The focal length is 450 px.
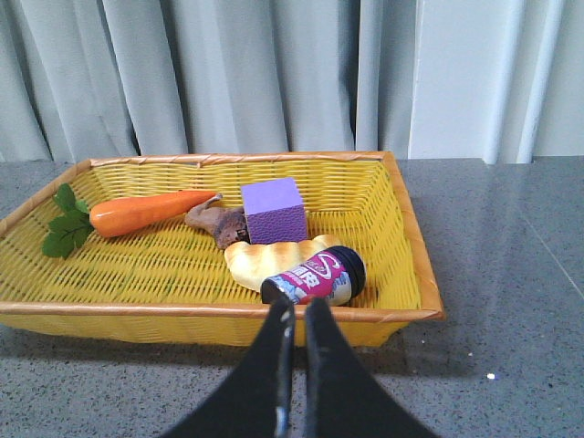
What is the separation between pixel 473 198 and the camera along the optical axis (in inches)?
22.99

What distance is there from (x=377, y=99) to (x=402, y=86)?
0.139ft

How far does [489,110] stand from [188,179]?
43.9 cm

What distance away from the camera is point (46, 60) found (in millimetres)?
638

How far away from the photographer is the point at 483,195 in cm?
59.0

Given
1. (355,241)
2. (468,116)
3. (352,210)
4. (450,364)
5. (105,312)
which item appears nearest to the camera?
(105,312)

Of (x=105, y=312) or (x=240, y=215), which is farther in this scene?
(x=240, y=215)

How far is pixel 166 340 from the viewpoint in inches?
14.27

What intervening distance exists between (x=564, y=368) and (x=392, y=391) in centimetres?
13.3

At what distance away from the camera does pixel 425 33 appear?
23.92 inches

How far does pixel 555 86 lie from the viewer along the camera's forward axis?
63.0cm

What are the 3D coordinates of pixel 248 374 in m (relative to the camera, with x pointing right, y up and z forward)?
(-0.008, -0.029, 0.078)

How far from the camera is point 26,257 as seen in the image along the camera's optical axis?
43.7 cm

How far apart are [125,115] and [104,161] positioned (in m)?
0.145

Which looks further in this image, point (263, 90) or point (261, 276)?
point (263, 90)

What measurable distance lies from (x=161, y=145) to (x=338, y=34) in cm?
32.0

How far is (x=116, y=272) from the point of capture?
1.500ft

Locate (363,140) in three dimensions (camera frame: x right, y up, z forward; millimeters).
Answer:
(104, 106, 685)

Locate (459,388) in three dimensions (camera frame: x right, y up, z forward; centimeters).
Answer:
(12.0, -13.1, 32.9)

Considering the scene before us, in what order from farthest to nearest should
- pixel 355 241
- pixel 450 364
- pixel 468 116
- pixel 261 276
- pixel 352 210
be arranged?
pixel 468 116 → pixel 352 210 → pixel 355 241 → pixel 261 276 → pixel 450 364

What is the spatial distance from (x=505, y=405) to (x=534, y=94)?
1.527 ft

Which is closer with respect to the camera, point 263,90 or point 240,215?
point 240,215

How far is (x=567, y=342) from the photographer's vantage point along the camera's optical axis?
14.23 inches
